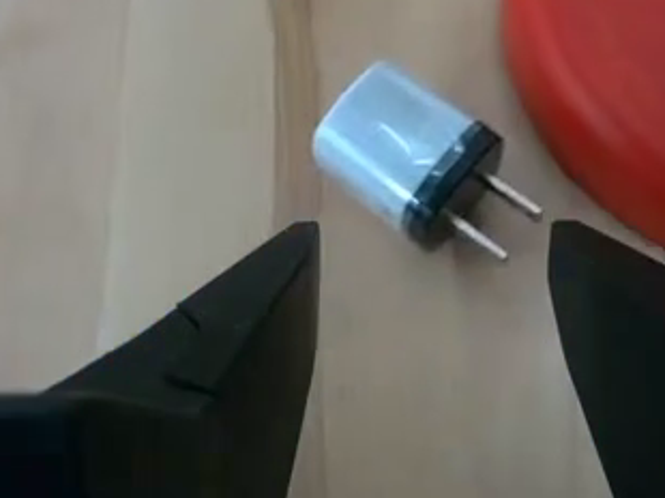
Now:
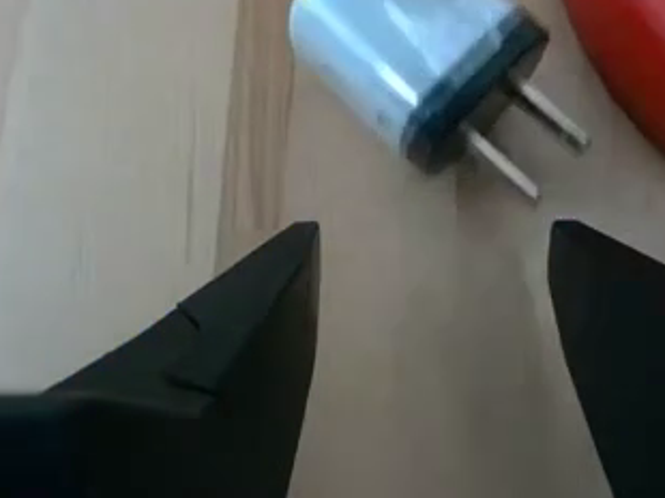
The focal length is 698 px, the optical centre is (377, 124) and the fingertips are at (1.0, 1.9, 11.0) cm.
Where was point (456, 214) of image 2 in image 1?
[454, 280]
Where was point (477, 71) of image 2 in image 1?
[449, 170]
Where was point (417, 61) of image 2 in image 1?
[406, 165]
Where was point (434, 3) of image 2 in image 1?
[416, 122]
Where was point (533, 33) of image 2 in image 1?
[489, 138]
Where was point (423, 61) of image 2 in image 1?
[411, 165]
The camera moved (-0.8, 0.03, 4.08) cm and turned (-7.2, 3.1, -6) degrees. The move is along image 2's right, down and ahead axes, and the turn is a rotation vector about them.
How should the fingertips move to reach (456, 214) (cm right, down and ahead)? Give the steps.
Same point in image 1: (454, 280)
Lens distortion: small
Without the rotation = (454, 280) rotated by (7.2, -3.1, 6) degrees = (403, 195)
Shift in x = 403 − 456 = -53 px
Pixels from centre = 403 − 377 = 26 px
Depth = (focal length × move right − pixels from centre × move ahead) ÷ shift = (698 × (-0.8) − 26 × 4.08) ÷ (-53) = (-558.4 − 106.08) ÷ (-53) = -664.48 ÷ (-53) = 12.5 cm
Right of the camera = (x − centre x) × depth ÷ focal length = (456 − 377) × 12.5 ÷ 698 = 1.4 cm
Down from the camera = (y − centre y) × depth ÷ focal length = (214 − 124) × 12.5 ÷ 698 = 1.6 cm
From the fingertips = (right, down, depth) − fingertips = (1.4, 1.6, 12.5) − (1.0, 1.9, 11.0) = (0.4, -0.3, 1.5) cm
If I closed now, would that point be between the fingertips? no
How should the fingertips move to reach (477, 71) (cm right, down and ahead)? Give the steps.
Same point in image 1: (449, 170)
Lens distortion: small
Without the rotation = (449, 170) rotated by (7.2, -3.1, 6) degrees = (410, 88)
Shift in x = 410 − 477 = -67 px
Pixels from centre = 410 − 377 = 33 px
Depth = (focal length × move right − pixels from centre × move ahead) ÷ shift = (698 × (-0.8) − 33 × 4.08) ÷ (-67) = (-558.4 − 134.64) ÷ (-67) = -693.04 ÷ (-67) = 10.3 cm
Right of the camera = (x − centre x) × depth ÷ focal length = (477 − 377) × 10.3 ÷ 698 = 1.5 cm
Down from the camera = (y − centre y) × depth ÷ focal length = (71 − 124) × 10.3 ÷ 698 = -0.8 cm
From the fingertips = (right, down, depth) − fingertips = (1.5, -0.8, 10.3) − (1.0, 1.9, 11.0) = (0.5, -2.7, -0.7) cm
If I closed now, would that point be between the fingertips? no
